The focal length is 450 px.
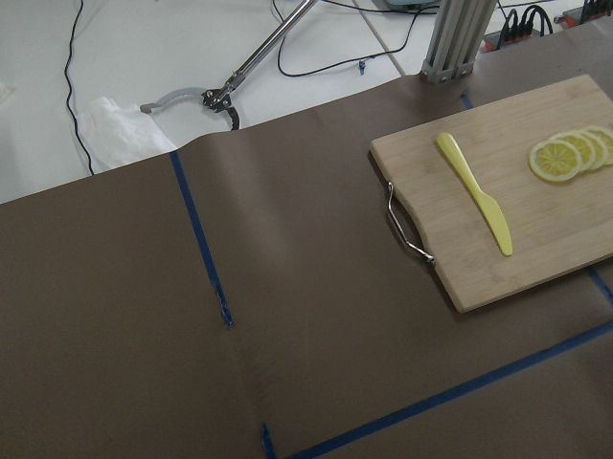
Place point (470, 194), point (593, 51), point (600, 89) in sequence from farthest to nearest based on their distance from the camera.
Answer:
point (593, 51) → point (600, 89) → point (470, 194)

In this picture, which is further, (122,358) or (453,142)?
(453,142)

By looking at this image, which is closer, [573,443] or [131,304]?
[573,443]

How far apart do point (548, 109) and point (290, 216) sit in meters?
0.371

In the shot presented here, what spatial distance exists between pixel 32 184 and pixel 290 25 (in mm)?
503

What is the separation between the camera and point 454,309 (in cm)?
48.5

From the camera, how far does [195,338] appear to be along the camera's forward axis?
477 mm

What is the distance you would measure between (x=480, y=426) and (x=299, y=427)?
6.95 inches

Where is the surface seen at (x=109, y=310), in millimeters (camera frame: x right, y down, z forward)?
(-218, 87, 492)

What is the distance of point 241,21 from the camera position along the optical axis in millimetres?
855

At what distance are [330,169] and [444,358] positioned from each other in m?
0.261

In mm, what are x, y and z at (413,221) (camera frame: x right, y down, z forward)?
(127, -13, 531)

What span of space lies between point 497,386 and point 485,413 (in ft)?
0.099

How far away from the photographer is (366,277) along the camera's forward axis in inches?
19.82

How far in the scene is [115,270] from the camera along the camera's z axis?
513 mm

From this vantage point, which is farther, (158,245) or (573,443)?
(158,245)

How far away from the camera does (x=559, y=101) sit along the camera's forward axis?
59.3 centimetres

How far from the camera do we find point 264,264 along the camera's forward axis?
513 mm

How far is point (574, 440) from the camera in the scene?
42.6 cm

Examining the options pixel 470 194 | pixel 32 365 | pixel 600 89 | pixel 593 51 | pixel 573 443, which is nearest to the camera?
pixel 573 443

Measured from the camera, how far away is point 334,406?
0.444 meters

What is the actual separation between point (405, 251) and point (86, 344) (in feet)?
1.199

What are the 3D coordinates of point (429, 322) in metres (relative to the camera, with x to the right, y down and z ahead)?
(0.132, 0.098, 0.480)
